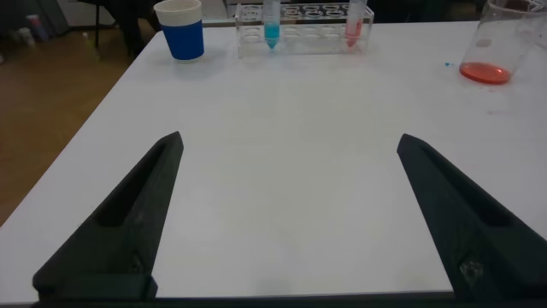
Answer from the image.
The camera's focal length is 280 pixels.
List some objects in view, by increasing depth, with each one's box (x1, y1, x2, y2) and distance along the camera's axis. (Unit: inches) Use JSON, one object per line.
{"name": "clear beaker", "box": [460, 0, 547, 85], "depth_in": 14.6}
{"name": "blue and white cup", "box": [154, 0, 204, 60], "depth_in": 17.3}
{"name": "test tube", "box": [345, 0, 368, 48], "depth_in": 18.4}
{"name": "test tube", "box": [263, 0, 280, 50], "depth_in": 19.3}
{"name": "clear plastic tube rack", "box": [235, 0, 374, 57], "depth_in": 19.7}

